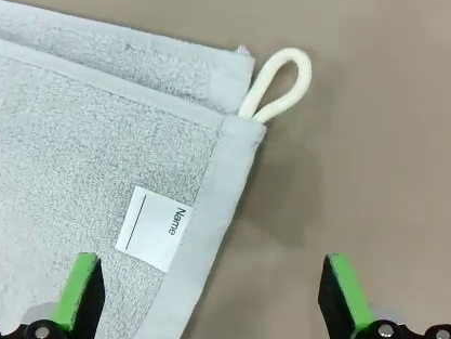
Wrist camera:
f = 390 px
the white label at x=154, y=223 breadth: 3 centimeters
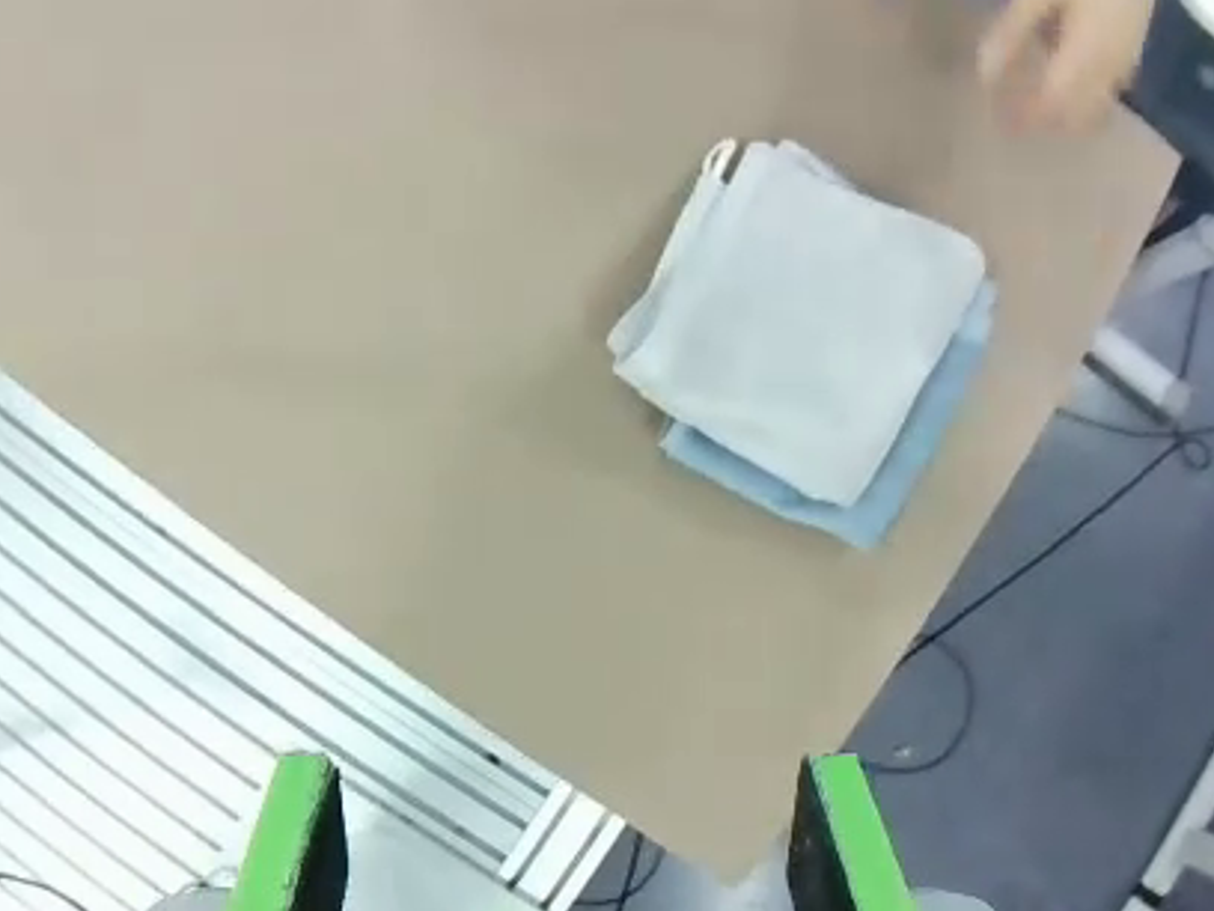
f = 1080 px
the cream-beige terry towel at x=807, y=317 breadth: 18 centimeters
